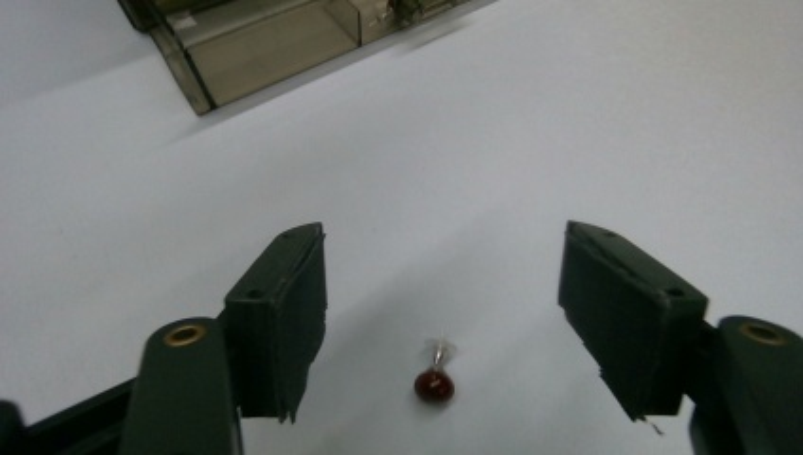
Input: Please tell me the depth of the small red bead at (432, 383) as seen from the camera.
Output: The range from the camera to the small red bead at (432, 383) is 4.7 inches.
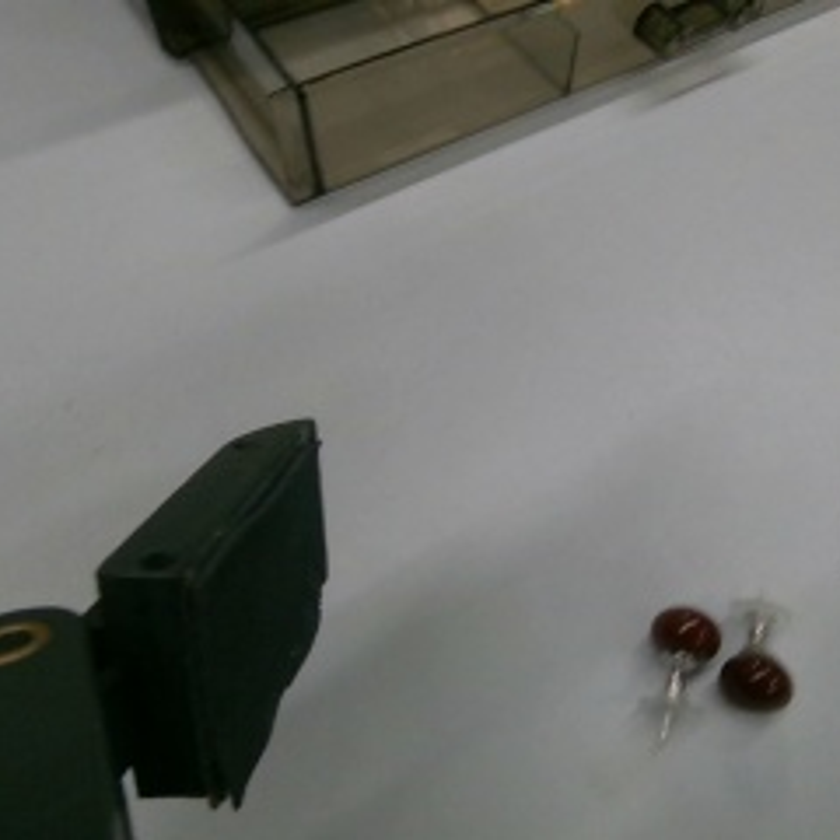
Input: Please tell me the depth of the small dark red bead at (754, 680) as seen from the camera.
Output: The range from the camera to the small dark red bead at (754, 680) is 4.9 inches.
